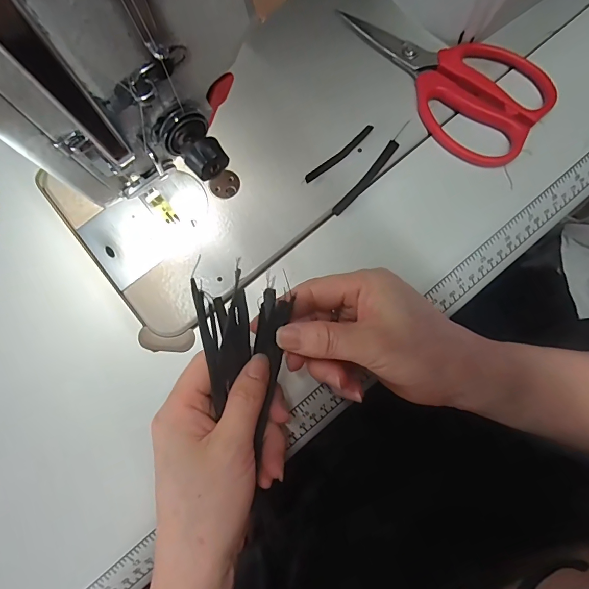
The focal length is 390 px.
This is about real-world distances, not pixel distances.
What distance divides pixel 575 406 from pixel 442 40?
0.291 metres

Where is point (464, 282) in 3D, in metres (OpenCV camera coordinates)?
(0.129, -0.009, 0.298)

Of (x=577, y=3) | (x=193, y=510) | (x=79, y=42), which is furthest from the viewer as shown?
(x=577, y=3)

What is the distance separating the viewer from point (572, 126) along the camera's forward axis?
307mm

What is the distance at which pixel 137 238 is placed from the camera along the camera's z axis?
0.994 ft

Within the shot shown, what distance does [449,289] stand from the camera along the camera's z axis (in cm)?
29.7

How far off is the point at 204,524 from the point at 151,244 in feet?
0.652

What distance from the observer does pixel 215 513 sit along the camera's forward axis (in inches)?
7.52

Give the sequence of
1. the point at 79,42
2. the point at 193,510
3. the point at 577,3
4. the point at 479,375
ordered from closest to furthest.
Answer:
the point at 79,42 → the point at 193,510 → the point at 479,375 → the point at 577,3

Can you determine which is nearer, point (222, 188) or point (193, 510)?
point (193, 510)

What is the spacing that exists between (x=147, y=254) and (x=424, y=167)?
0.734ft

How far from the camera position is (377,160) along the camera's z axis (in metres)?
0.305

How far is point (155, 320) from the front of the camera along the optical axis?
291 mm

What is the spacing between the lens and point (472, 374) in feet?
0.692

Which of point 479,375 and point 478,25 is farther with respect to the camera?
point 478,25

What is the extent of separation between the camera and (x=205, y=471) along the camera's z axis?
7.66 inches

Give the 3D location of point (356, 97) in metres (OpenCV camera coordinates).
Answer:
(0.050, -0.159, 0.316)

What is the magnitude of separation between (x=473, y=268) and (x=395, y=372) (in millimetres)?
134

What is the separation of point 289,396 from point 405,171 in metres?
0.191

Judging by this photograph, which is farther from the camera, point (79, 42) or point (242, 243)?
point (242, 243)

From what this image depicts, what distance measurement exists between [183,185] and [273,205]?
0.073 m

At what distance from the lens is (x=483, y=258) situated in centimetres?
29.8

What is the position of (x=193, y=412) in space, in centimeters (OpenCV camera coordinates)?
(-5.6, 6.5, 21.5)
